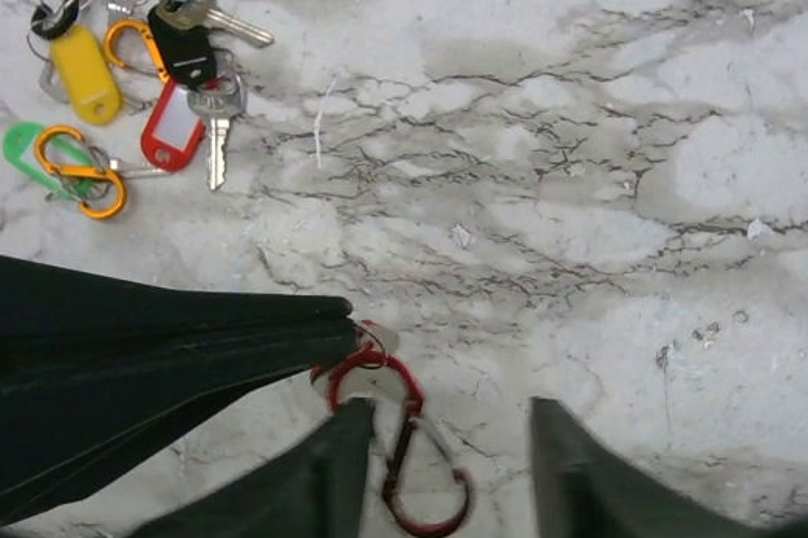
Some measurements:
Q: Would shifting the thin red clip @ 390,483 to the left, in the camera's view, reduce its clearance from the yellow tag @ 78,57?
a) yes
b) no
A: a) yes
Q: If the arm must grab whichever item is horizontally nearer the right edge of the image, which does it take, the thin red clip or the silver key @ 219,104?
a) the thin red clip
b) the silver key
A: a) the thin red clip
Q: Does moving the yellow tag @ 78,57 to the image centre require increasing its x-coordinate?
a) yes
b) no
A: a) yes
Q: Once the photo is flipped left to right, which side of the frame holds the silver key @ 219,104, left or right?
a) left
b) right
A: b) right
